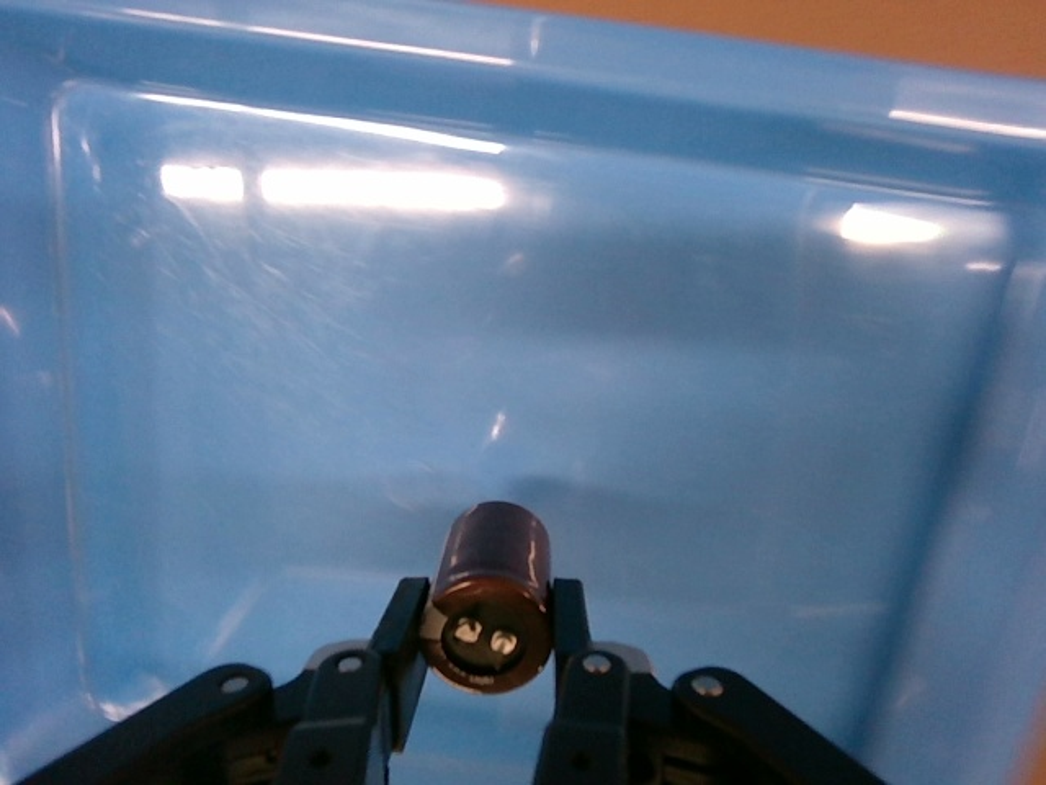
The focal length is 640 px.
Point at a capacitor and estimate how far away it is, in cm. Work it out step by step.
Location: (487, 622)
Endpoints: (430, 597), (548, 597)
Apparent size = 548 - 430 = 118 px
Real size ≈ 2.6 cm
Distance from the camera = focal length × real size / apparent size = 640 × 2.6 / 118 = 14.1 cm
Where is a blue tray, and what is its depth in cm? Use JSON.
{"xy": [362, 270], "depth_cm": 18.7}
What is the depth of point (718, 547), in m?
0.206
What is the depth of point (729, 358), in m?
0.190
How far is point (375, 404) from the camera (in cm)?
19.7
